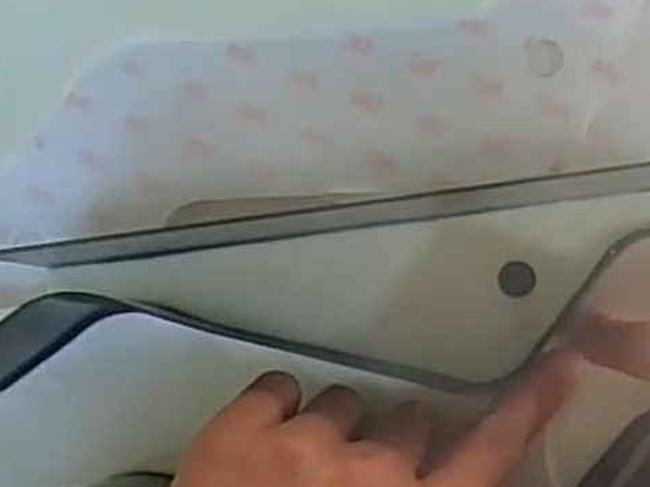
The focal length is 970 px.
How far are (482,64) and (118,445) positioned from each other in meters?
0.168

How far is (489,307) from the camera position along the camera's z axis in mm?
301

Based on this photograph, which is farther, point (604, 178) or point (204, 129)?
point (204, 129)

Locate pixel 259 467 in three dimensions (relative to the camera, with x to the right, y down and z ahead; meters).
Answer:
(-0.016, 0.055, 0.238)

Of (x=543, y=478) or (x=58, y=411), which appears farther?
(x=58, y=411)

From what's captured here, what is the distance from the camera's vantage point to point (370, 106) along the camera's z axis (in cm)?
32.0

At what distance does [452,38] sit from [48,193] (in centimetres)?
14.5

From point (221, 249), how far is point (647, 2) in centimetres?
15.7

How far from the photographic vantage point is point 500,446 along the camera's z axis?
0.872 ft

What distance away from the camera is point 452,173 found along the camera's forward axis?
312 millimetres

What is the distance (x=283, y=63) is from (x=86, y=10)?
7.1 cm

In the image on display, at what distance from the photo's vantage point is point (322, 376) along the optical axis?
0.941ft

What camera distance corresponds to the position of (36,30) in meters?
0.342

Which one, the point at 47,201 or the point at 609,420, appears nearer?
the point at 609,420

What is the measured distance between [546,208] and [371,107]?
0.216ft

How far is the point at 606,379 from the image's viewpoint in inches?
11.36

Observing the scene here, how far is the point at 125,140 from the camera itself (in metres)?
0.331

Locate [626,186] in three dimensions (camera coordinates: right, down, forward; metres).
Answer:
(0.093, -0.017, 0.296)

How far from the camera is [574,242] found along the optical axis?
29.8 cm

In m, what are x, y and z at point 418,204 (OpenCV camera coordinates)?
(0.030, -0.012, 0.313)

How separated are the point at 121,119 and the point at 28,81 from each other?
0.121 feet
